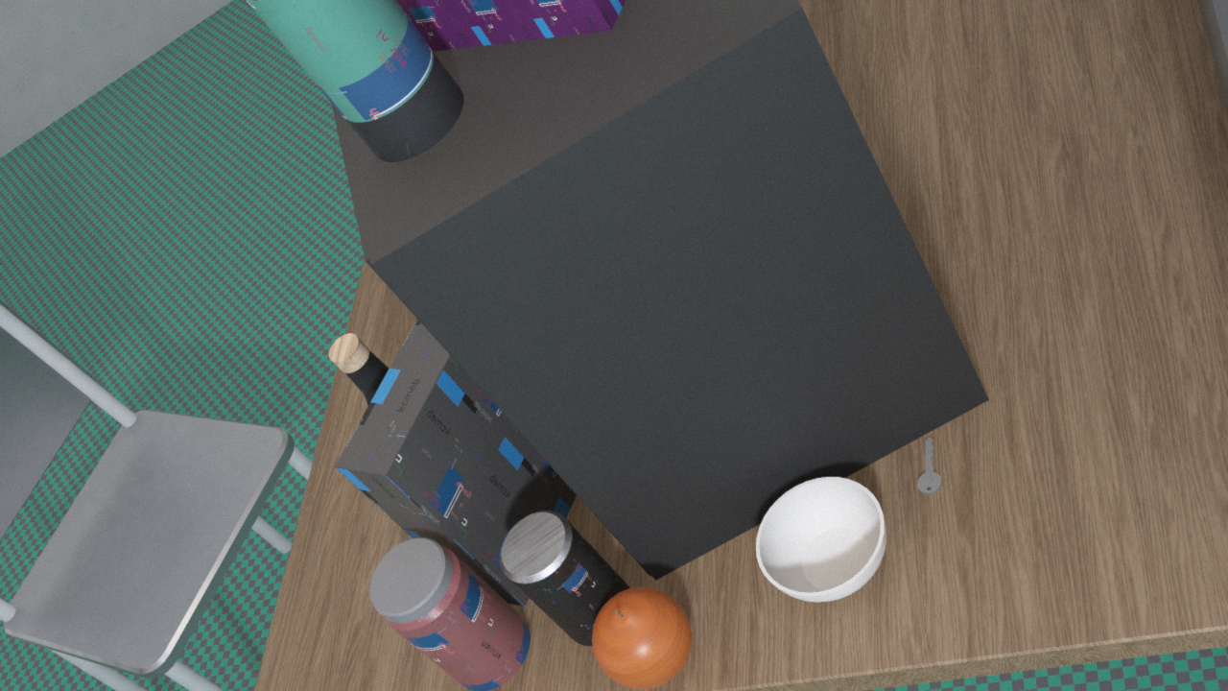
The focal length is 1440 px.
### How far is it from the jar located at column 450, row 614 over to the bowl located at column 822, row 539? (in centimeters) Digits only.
30.7

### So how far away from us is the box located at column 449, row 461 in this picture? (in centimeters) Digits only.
118.4

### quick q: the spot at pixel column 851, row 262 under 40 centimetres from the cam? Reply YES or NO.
NO

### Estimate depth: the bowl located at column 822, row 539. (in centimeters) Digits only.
117.5

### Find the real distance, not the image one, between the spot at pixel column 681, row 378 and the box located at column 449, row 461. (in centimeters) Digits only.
22.5

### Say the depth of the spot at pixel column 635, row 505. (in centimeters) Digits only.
116.0

